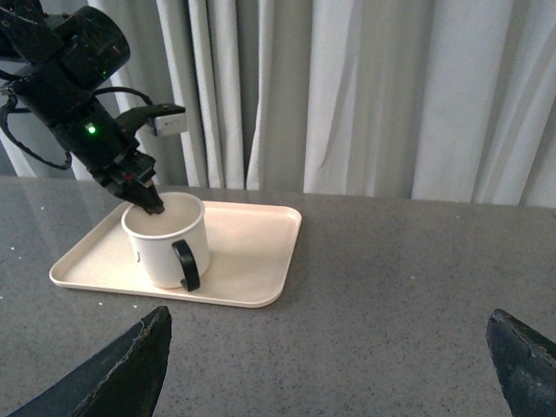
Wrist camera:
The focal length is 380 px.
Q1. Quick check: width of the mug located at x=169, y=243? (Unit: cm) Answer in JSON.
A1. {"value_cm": 8.7}

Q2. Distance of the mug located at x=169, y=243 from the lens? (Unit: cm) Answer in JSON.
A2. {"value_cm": 43.0}

